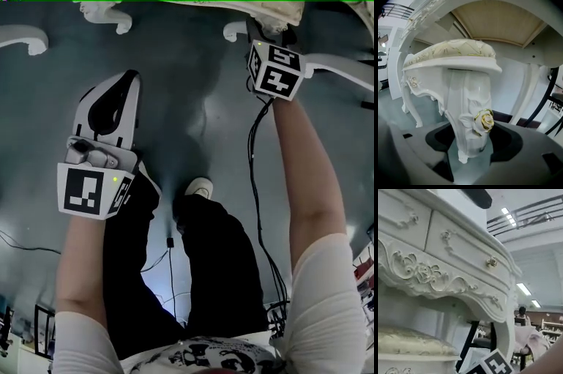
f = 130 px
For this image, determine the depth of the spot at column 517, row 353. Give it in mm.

About 565 mm

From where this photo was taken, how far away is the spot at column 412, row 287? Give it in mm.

About 222 mm

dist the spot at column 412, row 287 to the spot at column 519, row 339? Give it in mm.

About 562 mm

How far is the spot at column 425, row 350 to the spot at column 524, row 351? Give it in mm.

About 510 mm

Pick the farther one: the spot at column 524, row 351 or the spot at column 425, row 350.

The spot at column 524, row 351

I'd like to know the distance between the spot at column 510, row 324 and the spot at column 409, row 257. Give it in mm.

About 465 mm

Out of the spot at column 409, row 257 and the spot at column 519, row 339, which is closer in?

The spot at column 409, row 257

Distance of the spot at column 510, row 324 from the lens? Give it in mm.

About 538 mm

